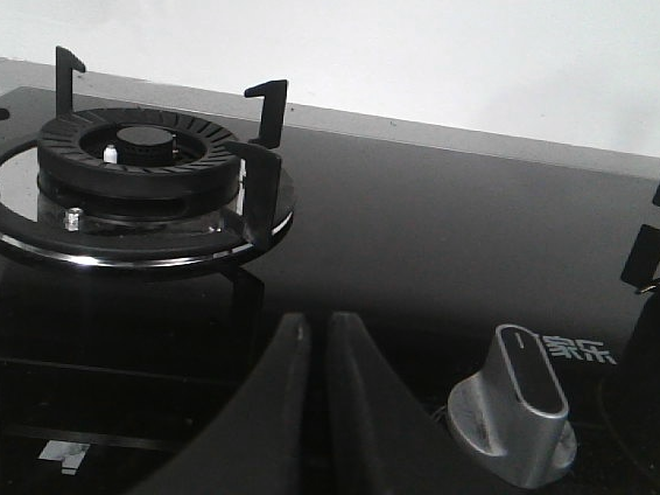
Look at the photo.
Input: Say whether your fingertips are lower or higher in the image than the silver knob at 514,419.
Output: higher
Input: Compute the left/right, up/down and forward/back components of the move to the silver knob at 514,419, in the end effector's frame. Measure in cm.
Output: right: 5.7 centimetres, then down: 5.1 centimetres, then forward: 3.8 centimetres
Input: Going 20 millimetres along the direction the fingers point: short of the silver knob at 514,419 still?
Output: yep
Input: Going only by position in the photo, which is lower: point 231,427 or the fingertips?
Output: point 231,427
